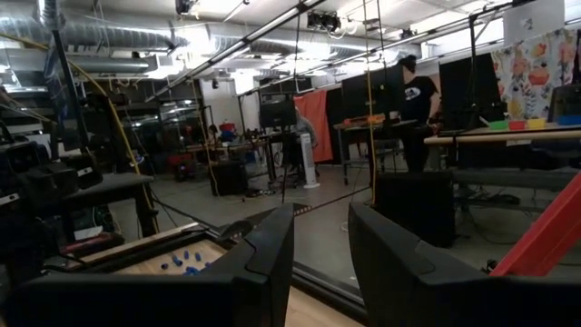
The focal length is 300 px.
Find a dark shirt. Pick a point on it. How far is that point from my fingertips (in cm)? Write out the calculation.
Where the fingertips would meet: at (322, 215), depth ≈ 10.9 cm
Dark shirt: at (420, 87), depth ≈ 290.8 cm
Forward = object depth - fingertip depth = 290.8 - 10.9 = 279.9 cm
Right of the fingertips ≈ 124.8 cm
Down from the fingertips ≈ -78.4 cm
Straight-line distance = √(forward² + right² + down²) = √(279.9² + 124.8² + (-78.4)²) = 316.3 cm
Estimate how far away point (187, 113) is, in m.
5.217
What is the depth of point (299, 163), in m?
4.855
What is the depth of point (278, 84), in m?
5.378
